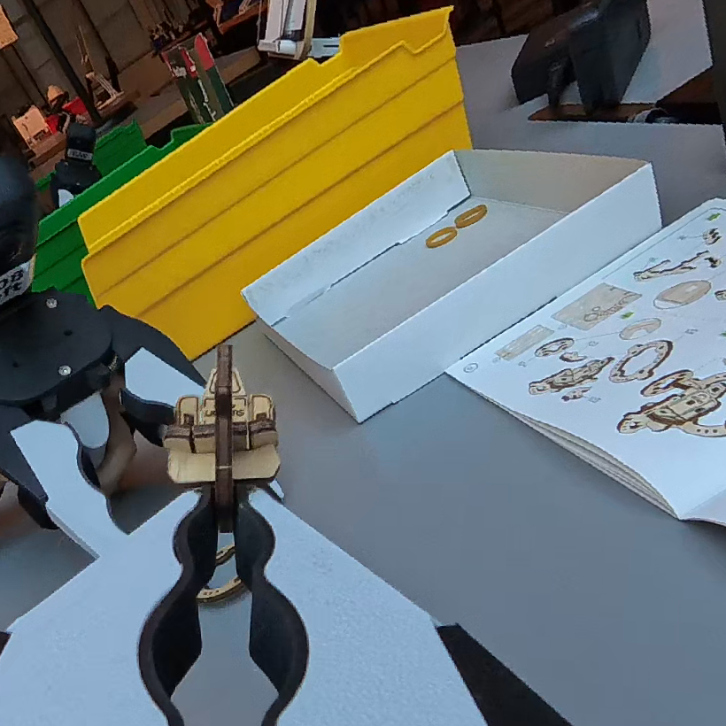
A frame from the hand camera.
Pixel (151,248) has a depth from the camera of 0.50 m.
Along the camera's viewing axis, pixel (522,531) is 0.25 m out.
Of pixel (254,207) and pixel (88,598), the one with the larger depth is pixel (254,207).
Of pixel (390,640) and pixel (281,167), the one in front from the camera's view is pixel (390,640).
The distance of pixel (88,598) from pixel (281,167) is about 0.45 m.
